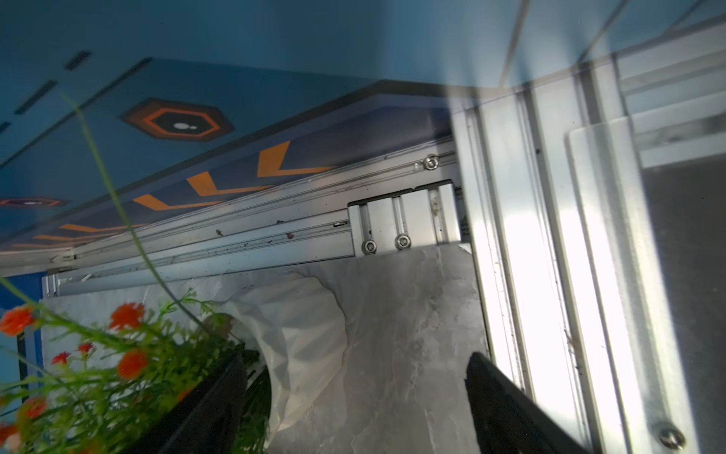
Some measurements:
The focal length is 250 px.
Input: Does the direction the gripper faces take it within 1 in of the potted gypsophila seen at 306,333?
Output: no
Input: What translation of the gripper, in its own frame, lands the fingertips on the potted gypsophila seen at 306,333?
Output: left by 1.3 in, down by 1.9 in and forward by 2.2 in
